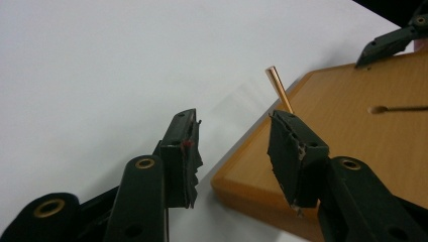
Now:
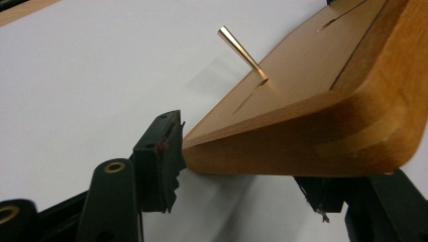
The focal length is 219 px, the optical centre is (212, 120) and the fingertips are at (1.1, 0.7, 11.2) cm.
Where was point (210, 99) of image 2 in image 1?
[234, 127]
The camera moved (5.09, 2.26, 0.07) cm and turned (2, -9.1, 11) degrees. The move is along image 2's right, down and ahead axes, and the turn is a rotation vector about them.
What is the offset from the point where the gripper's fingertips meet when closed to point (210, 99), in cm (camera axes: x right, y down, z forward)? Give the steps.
In image 1: (234, 127)
Lens distortion: small
With the camera's turn undone = (234, 127) rotated by (-2, 9.1, -11) degrees = (272, 127)
Shift in x = 272 - 210 = 62 px
Pixels from centre = 272 - 212 = 60 px
Depth = (focal length * move right - pixels from centre * move ahead) / shift = (219 * 5.09 - 60 * 0.07) / 62 = (1114.71 - 4.2) / 62 = 1110.51 / 62 = 17.9 cm
Right of the camera = (x - centre x) * depth / focal length = (210 - 212) * 17.9 / 219 = -0.2 cm
Down from the camera = (y - centre y) * depth / focal length = (99 - 120) * 17.9 / 219 = -1.7 cm
Offset = (right, down, depth) - fingertips = (-0.2, -1.7, 17.9) - (1.1, 0.7, 11.2) = (-1.3, -2.4, 6.7) cm
Between the fingers? no
